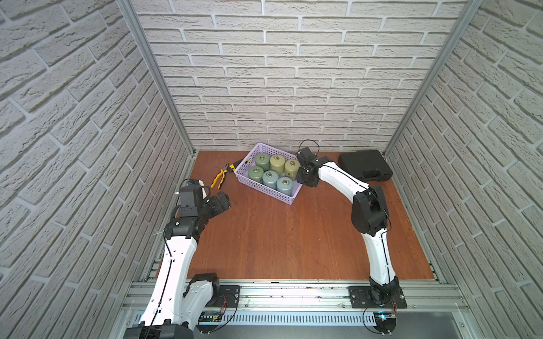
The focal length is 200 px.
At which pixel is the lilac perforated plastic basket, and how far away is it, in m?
(241, 171), 1.080 m
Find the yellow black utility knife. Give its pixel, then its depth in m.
(233, 166), 1.129 m
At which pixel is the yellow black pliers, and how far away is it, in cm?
(227, 168), 112.8 cm
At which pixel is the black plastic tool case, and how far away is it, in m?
(369, 165), 1.089 m
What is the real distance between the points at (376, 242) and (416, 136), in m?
0.69
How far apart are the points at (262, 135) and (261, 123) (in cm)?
7.8
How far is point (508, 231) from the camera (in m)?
0.60
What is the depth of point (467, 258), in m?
0.73
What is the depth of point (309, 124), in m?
1.13
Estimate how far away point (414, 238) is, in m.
0.91
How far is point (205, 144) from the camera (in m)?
1.23
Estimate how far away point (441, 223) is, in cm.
85.1
